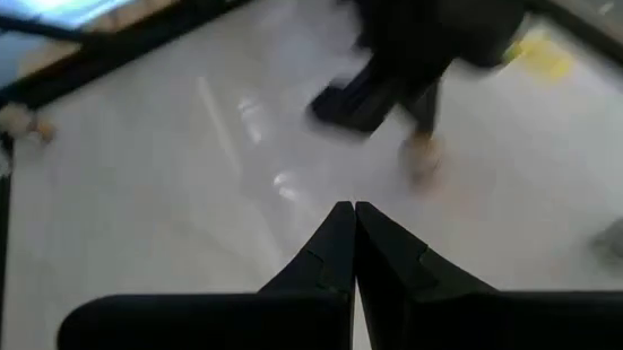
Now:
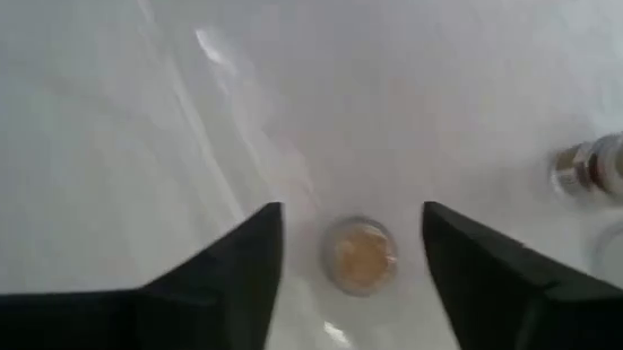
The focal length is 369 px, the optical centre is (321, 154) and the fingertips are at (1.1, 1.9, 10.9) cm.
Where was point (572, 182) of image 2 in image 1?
[608, 254]
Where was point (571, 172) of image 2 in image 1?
[606, 246]
